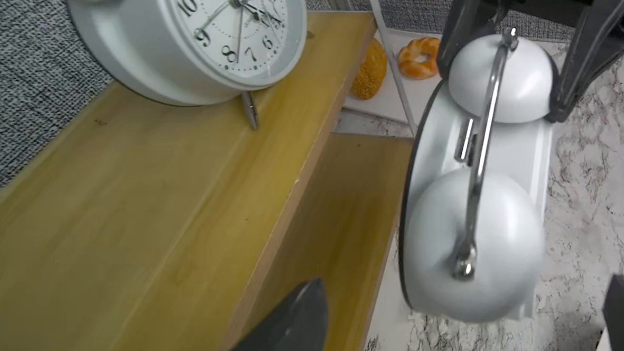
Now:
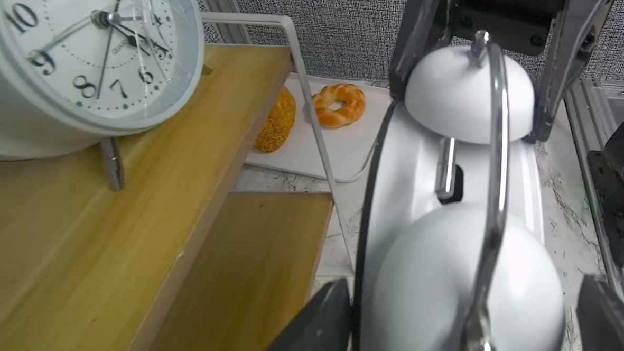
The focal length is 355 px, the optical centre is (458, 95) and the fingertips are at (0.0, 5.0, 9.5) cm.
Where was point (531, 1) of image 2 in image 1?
out of view
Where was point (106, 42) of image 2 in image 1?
[239, 18]
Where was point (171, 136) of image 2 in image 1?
[287, 90]
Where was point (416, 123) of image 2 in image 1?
[453, 101]
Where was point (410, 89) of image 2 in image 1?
[452, 72]
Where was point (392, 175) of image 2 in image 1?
[431, 141]
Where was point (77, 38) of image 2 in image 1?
[221, 17]
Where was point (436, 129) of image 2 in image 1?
[466, 107]
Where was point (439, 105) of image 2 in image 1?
[469, 89]
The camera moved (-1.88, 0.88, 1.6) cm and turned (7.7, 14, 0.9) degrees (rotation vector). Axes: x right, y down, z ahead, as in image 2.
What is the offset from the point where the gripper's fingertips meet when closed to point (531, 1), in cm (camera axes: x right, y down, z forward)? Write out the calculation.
Match in image 1: out of view, so can't triangulate
Depth by eye: about 17.5 cm
Right of the camera: about 3.6 cm
Down from the camera: about -4.3 cm
Offset = (right, down, depth) - fingertips = (3.6, -4.3, 17.5) - (0.0, 5.0, 9.5) = (3.6, -9.3, 8.0) cm
Between the fingers? no
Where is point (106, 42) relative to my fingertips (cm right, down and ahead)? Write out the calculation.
Match in image 1: (239, 18)
Lens distortion: small, but non-square pixels can throw off triangulation
Depth by eye: about 16.6 cm
Right of the camera: about -16.6 cm
Down from the camera: about -2.4 cm
Offset = (right, down, depth) - fingertips = (-16.6, -2.4, 16.6) - (0.0, 5.0, 9.5) = (-16.6, -7.4, 7.1) cm
Between the fingers? no
